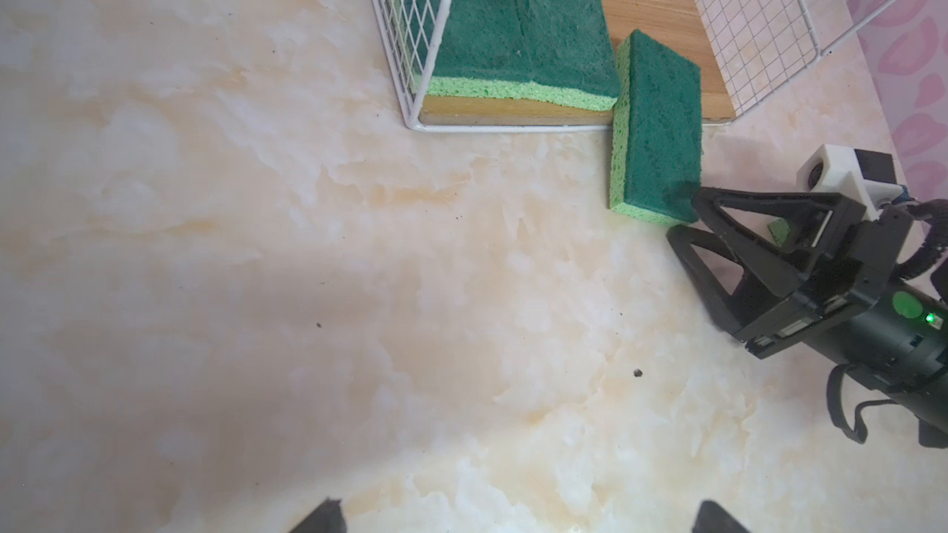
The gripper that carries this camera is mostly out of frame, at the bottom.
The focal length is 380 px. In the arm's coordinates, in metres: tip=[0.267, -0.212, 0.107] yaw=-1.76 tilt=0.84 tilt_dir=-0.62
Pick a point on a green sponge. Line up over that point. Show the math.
Green sponge: at (658, 107)
Spot straight below the gripper: (423, 476)
Error right in the picture ≈ 0.146 m
Error up in the picture ≈ 0.225 m
Picture right, in the arm's axes = (cos(yaw), sin(yaw)) = (cos(-1.76), sin(-1.76)) = (-0.188, -0.982)
Picture up, in the arm's axes = (-sin(yaw), cos(yaw)) = (0.982, -0.188)
Move = error right · picture right + error up · picture up = 0.146 · (-0.188, -0.982) + 0.225 · (0.982, -0.188) = (0.194, -0.186) m
Goal = tip + move = (0.267, -0.212) + (0.194, -0.186) = (0.461, -0.398) m
Length of the move = √(0.194² + (-0.186)²) = 0.269 m
Lined up already (within 0.02 m)? 0.269 ≥ 0.02, so no
